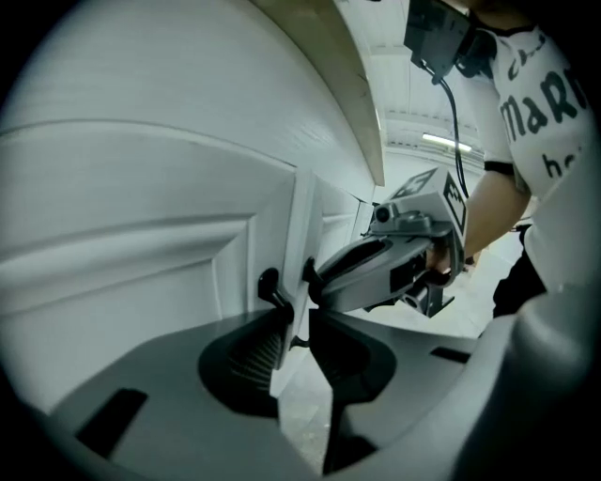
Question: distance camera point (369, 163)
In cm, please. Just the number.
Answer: 31.5

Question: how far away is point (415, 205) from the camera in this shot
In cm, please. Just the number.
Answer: 12.6

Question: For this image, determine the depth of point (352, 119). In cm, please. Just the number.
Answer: 14.4

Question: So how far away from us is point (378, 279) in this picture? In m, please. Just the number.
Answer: 0.102

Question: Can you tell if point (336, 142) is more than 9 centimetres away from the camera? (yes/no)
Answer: Yes

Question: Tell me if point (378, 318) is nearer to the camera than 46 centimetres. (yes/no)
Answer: No

